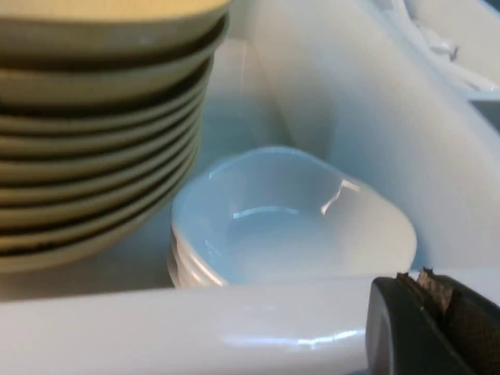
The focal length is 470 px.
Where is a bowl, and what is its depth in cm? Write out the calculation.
Location: (279, 222)
Opposite edges: (172, 222), (394, 205)
Span in pixels = sqrt((394 - 172)^2 + (222 - 205)^2) = 223 px
True span: about 13.9 cm
Distance from the camera = focal length * true span / span in pixels = 470 * 13.9 / 223 = 29.3 cm
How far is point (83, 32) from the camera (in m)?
0.159
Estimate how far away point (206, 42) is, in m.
0.211
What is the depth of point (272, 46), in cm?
52.6
